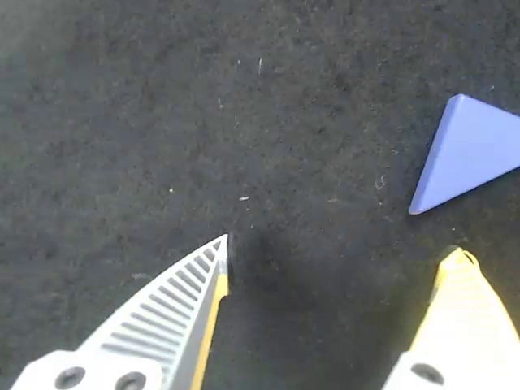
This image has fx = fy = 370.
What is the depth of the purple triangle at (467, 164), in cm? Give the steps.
Real span: about 2.6 cm
Opposite edges: (429, 151), (498, 176)
Span in pixels = sqrt((498 - 429)^2 + (176 - 151)^2) = 73 px
Distance from the camera = focal length * real span / span in pixels = 370 * 2.6 / 73 = 13.2 cm
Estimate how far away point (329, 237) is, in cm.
14.4
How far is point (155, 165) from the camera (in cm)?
14.1
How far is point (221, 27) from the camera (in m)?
0.141
